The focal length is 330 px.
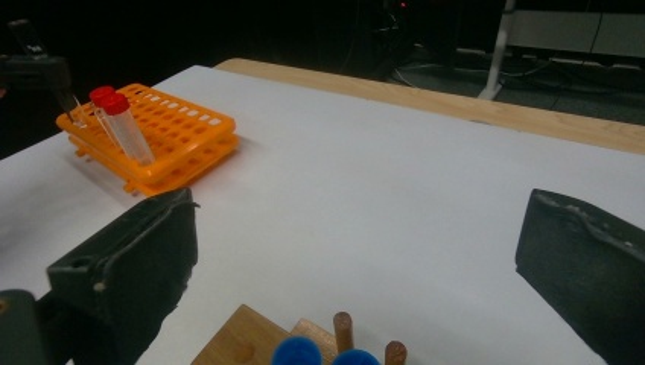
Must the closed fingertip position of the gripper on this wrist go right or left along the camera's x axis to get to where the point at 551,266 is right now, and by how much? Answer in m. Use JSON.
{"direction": "right", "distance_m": 0.043}

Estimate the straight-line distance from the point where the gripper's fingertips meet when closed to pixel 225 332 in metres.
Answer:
0.092

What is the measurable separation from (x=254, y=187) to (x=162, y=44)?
1134mm

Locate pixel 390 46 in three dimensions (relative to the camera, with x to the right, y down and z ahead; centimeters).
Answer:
(38.6, -76.8, 186.6)

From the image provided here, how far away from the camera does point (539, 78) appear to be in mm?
1704

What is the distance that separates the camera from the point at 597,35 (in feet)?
4.254

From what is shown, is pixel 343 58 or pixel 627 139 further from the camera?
pixel 343 58

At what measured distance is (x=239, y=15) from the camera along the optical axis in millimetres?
1526

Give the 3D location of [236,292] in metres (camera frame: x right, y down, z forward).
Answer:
(-0.069, 0.089, 0.266)

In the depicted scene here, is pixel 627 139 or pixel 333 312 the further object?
pixel 627 139

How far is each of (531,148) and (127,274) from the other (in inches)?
15.77

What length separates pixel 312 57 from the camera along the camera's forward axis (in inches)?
65.07

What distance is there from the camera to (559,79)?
5.485ft

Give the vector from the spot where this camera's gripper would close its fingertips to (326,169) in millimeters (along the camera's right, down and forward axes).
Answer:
(-4, -20, 258)

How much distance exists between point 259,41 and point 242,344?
171.7 centimetres

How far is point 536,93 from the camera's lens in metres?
1.603

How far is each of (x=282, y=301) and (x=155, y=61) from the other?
1.245 m

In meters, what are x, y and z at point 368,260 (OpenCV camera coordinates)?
(0.039, 0.065, 0.273)

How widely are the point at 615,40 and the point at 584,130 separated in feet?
4.264

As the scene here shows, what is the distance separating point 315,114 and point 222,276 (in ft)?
0.873

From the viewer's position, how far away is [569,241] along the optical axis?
0.069 metres

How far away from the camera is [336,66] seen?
165.2 cm

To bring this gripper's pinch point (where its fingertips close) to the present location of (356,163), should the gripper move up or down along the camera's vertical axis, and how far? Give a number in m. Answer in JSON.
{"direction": "up", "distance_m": 0.027}

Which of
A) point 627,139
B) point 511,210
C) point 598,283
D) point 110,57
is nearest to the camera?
point 598,283

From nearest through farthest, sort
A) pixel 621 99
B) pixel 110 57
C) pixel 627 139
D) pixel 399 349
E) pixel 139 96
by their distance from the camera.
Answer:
pixel 399 349 < pixel 627 139 < pixel 139 96 < pixel 110 57 < pixel 621 99

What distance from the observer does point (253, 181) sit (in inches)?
14.55
